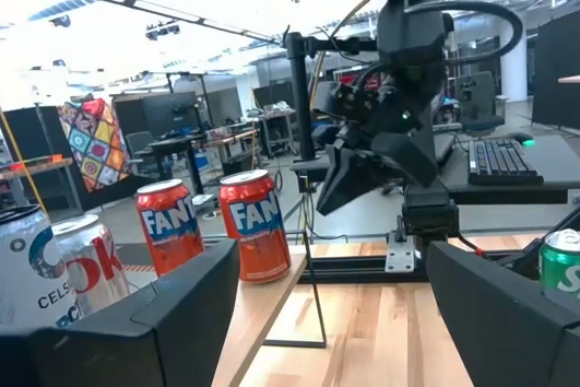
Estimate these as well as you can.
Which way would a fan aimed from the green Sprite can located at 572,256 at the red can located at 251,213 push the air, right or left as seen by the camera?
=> Left.
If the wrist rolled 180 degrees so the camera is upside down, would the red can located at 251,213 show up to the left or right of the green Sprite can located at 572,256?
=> Right.
